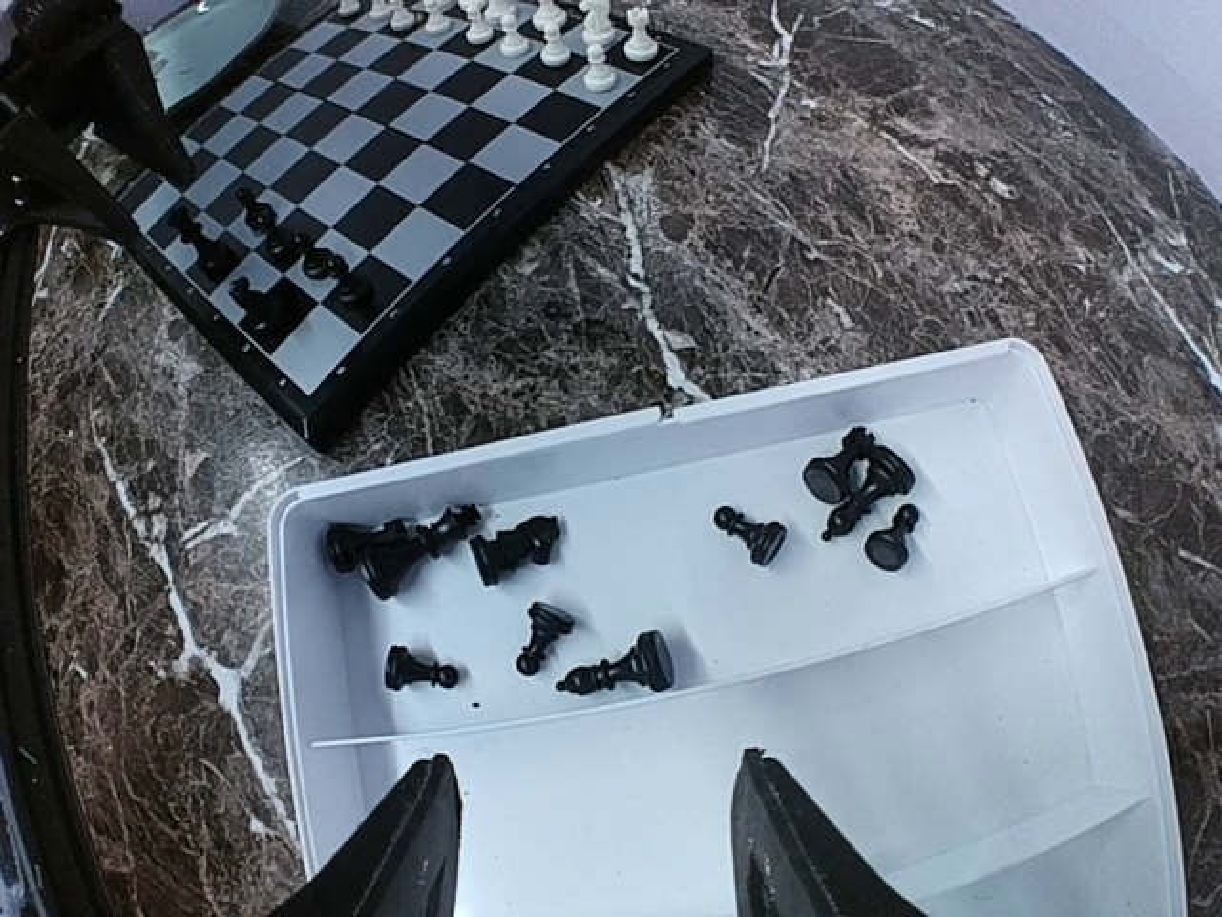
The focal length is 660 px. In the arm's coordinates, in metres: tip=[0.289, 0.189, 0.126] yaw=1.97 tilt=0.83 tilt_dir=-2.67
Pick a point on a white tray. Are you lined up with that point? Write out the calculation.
White tray: at (957, 702)
Going straight down, the gripper lands at: (627, 750)
Gap right in the picture ≈ 0.112 m
Gap up in the picture ≈ 0.007 m
Picture right, in the arm's axes = (cos(yaw), sin(yaw)) = (cos(1.97), sin(1.97)) = (-0.389, 0.921)
Picture up, in the arm's axes = (-sin(yaw), cos(yaw)) = (-0.921, -0.389)
Move = gap right · picture right + gap up · picture up = 0.112 · (-0.389, 0.921) + 0.007 · (-0.921, -0.389) = (-0.050, 0.100) m
New position = tip + move = (0.289, 0.189) + (-0.050, 0.100) = (0.239, 0.289) m
Distance to move = √((-0.050)² + 0.100²) = 0.112 m
Lined up (within 0.02 m)? 0.112 ≥ 0.02, so no
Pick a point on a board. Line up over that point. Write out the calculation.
Board: at (413, 148)
Going straight down, the gripper lands at: (627, 750)
Gap right in the picture ≈ -0.098 m
Gap up in the picture ≈ 0.267 m
Picture right, in the arm's axes = (cos(yaw), sin(yaw)) = (cos(1.97), sin(1.97)) = (-0.389, 0.921)
Picture up, in the arm's axes = (-sin(yaw), cos(yaw)) = (-0.921, -0.389)
Move = gap right · picture right + gap up · picture up = -0.098 · (-0.389, 0.921) + 0.267 · (-0.921, -0.389) = (-0.208, -0.194) m
New position = tip + move = (0.289, 0.189) + (-0.208, -0.194) = (0.081, -0.005) m
Distance to move = √((-0.208)² + (-0.194)²) = 0.284 m
Lined up before the move (within 0.02 m)? 0.284 ≥ 0.02, so no
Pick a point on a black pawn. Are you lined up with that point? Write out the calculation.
Black pawn: at (766, 535)
Going straight down, the gripper lands at: (627, 750)
Gap right in the picture ≈ 0.047 m
Gap up in the picture ≈ 0.067 m
Picture right, in the arm's axes = (cos(yaw), sin(yaw)) = (cos(1.97), sin(1.97)) = (-0.389, 0.921)
Picture up, in the arm's axes = (-sin(yaw), cos(yaw)) = (-0.921, -0.389)
Move = gap right · picture right + gap up · picture up = 0.047 · (-0.389, 0.921) + 0.067 · (-0.921, -0.389) = (-0.080, 0.017) m
New position = tip + move = (0.289, 0.189) + (-0.080, 0.017) = (0.209, 0.206) m
Distance to move = √((-0.080)² + 0.017²) = 0.082 m
Lined up (within 0.02 m)? 0.082 ≥ 0.02, so no
